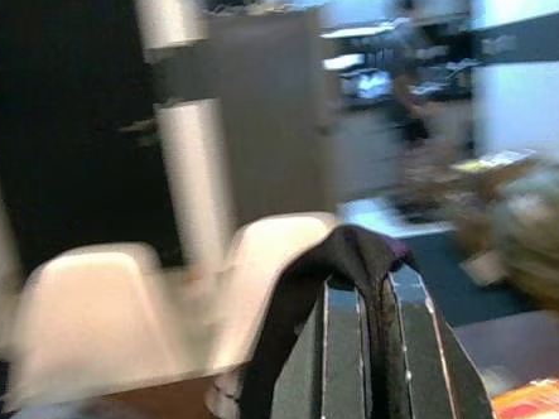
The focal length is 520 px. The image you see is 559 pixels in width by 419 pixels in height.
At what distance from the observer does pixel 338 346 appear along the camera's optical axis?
0.268ft

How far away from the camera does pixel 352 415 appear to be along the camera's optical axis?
70 millimetres

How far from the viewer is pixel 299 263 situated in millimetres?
116

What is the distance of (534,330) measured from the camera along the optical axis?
0.749 m

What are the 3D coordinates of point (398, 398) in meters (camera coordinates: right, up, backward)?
(0.018, -0.028, -0.076)

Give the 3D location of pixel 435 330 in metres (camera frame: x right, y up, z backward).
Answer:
(0.026, -0.020, -0.083)

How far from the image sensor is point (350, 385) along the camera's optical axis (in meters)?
0.074

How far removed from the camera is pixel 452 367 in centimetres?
7.7

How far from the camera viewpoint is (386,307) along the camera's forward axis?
93 millimetres

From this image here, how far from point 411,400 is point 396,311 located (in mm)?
20

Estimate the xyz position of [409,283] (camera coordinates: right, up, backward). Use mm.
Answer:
(25, -14, -96)

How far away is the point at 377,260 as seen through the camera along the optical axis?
108 mm

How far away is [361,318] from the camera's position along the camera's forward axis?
3.46 inches

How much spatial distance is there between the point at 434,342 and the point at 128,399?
740 millimetres
